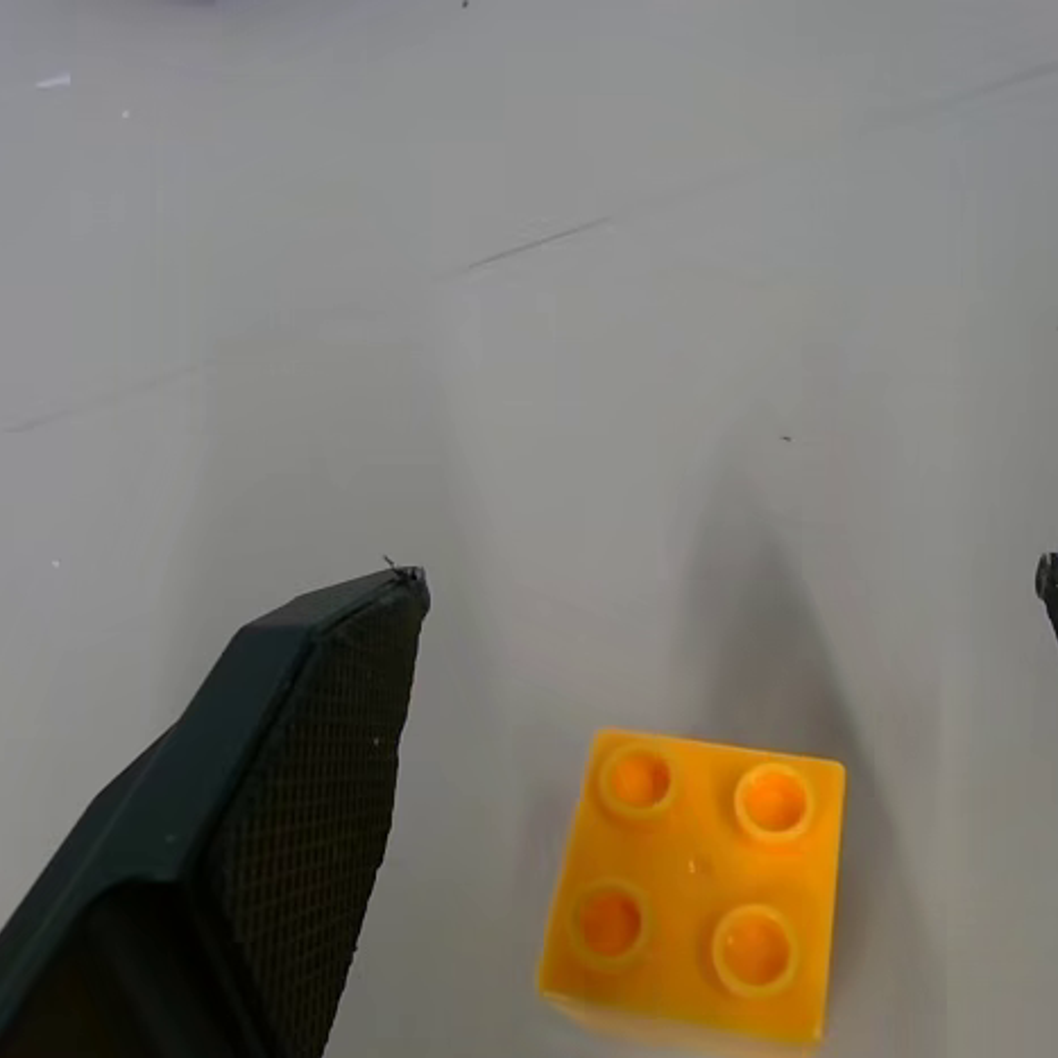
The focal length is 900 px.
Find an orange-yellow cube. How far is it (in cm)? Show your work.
Location: (698, 916)
Edge pixels: (560, 868), (832, 916)
Span in pixels = √((832 − 560)² + (916 − 868)²) = 276 px
Actual span ≈ 3.4 cm
Distance = focal length × actual span / span in pixels = 900 × 3.4 / 276 = 11.1 cm
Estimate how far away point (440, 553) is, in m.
0.18
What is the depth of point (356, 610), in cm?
8.3
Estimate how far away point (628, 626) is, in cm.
16.9
